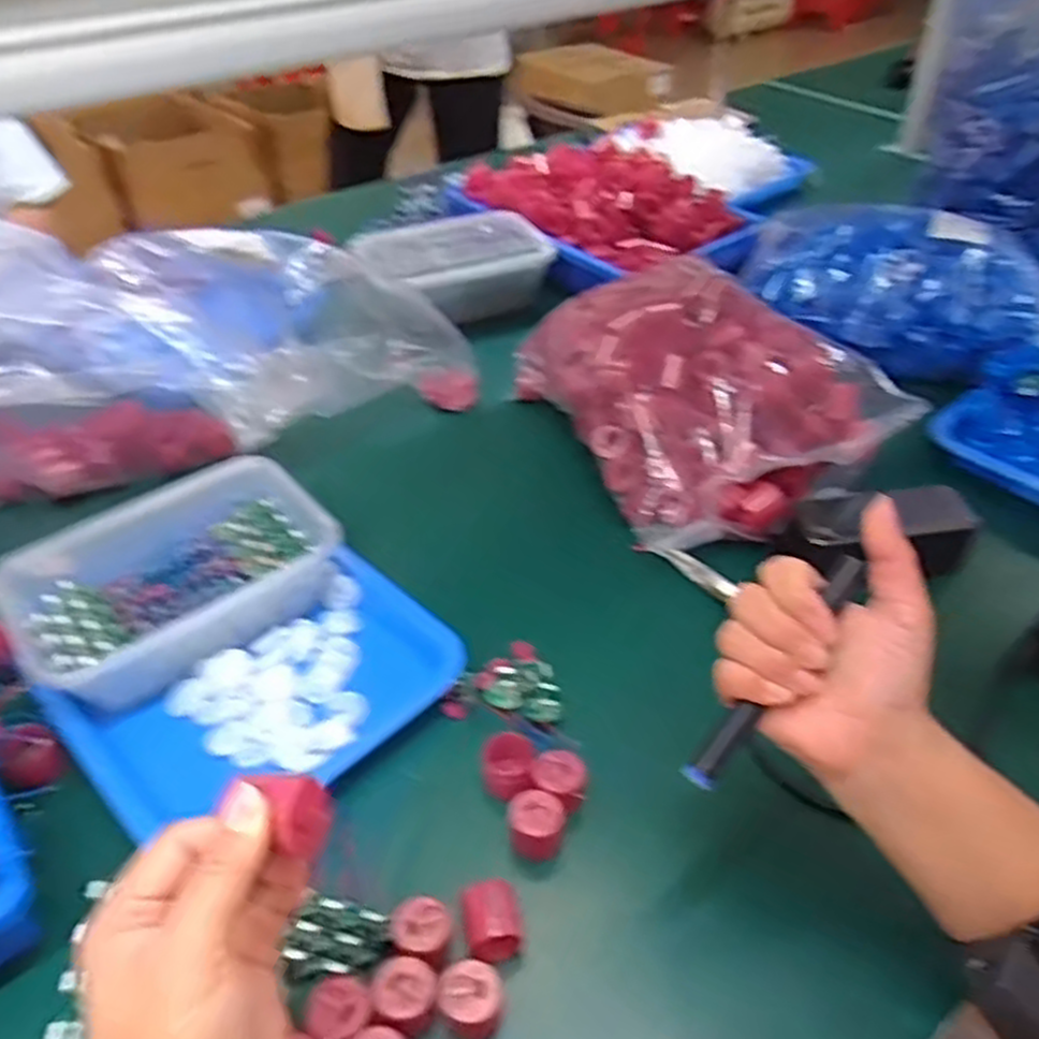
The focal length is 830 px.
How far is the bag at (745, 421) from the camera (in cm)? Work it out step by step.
Edge pixels: (569, 298), (771, 529)
Physical size ≈ 27.0 cm
Apparent size = √((771 - 569)² + (529 - 298)²) = 307 px
Distance from the camera = focal length · physical size / apparent size = 830 · 27.0 / 307 = 73.0 cm
